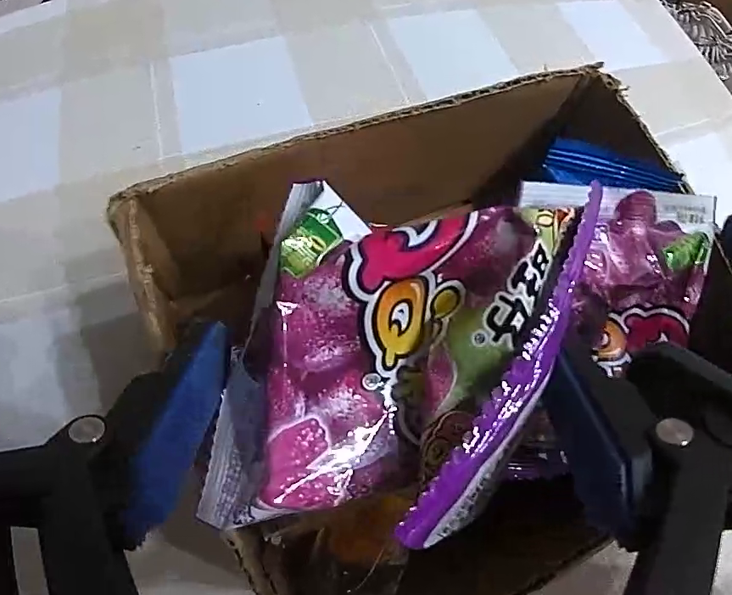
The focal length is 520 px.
**Find the brown cardboard box and give the pixel.**
x=193, y=233

**How far into the scene is pixel x=245, y=396, counting from the camera?**
13.3 centimetres

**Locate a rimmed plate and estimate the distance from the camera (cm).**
I don't see a rimmed plate.

